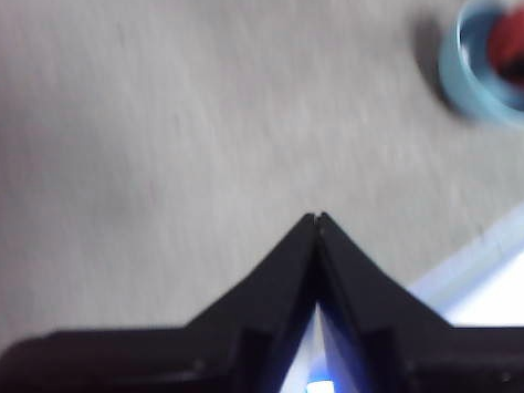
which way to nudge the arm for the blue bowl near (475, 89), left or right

Right, judging by the image.

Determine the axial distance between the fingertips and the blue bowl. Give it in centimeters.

The blue bowl is 31.7 cm ahead.

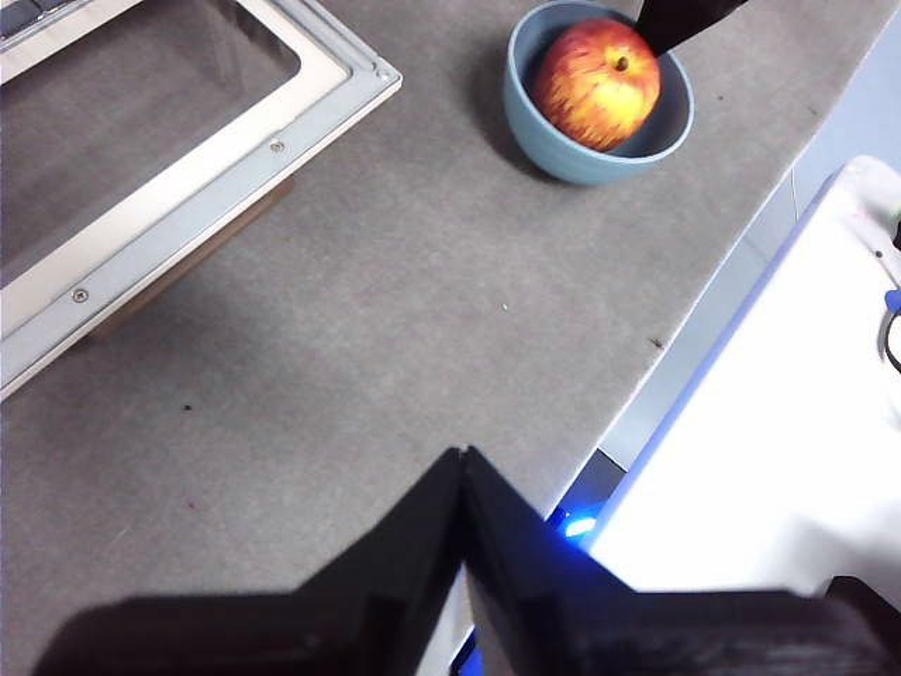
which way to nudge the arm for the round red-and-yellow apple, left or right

Right, judging by the image.

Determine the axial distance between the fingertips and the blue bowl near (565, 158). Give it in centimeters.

The blue bowl is 28.9 cm ahead.

